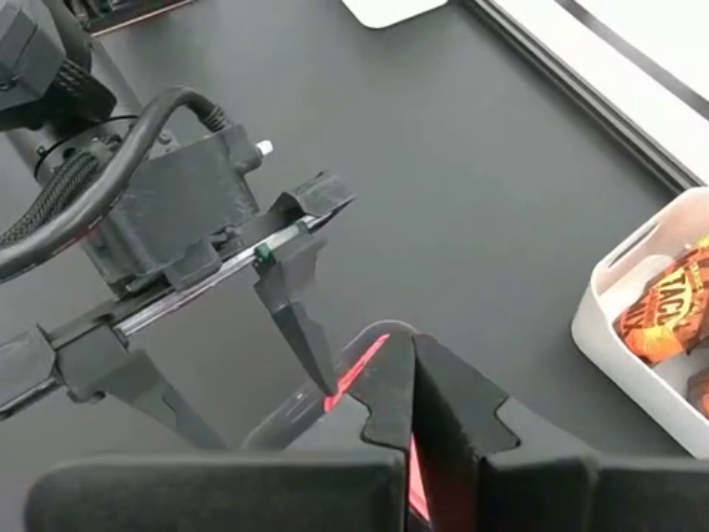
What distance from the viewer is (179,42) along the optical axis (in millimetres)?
623

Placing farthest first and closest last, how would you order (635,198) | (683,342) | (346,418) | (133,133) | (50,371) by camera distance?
(635,198) → (683,342) → (50,371) → (133,133) → (346,418)

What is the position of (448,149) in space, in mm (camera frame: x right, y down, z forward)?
(97, -119, 489)

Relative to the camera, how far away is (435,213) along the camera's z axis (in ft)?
1.479

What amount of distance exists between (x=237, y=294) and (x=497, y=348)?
22.7 cm

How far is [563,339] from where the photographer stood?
379mm

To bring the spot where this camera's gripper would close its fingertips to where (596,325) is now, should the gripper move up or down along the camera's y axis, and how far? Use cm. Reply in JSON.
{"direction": "down", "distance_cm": 2.3}

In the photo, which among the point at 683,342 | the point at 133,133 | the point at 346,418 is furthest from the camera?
the point at 683,342

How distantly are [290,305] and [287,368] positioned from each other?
16.8 centimetres

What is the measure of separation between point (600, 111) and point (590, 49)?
162 mm

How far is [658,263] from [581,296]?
6.5cm

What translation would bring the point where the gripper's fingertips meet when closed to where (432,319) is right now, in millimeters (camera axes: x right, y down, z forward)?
(51, 26, 289)

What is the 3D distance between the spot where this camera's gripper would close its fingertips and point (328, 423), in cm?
4.7

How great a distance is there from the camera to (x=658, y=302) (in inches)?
12.05

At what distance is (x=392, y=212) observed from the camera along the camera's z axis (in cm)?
45.7

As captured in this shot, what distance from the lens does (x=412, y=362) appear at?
8.6 cm

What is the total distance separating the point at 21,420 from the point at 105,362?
0.278 m

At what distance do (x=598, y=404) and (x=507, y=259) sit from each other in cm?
13.8

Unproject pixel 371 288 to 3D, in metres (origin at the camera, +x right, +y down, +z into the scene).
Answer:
(0.015, 0.020, 0.418)

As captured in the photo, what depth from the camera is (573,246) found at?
1.376 ft

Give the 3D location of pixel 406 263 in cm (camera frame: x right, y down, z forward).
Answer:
(4.7, -0.2, 42.7)

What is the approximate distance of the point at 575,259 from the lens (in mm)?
413

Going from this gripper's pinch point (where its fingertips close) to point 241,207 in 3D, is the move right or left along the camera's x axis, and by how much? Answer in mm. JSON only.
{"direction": "left", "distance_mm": 59}

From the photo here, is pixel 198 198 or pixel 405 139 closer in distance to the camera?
pixel 198 198

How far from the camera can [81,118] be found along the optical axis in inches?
7.73

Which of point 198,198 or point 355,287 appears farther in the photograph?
point 355,287
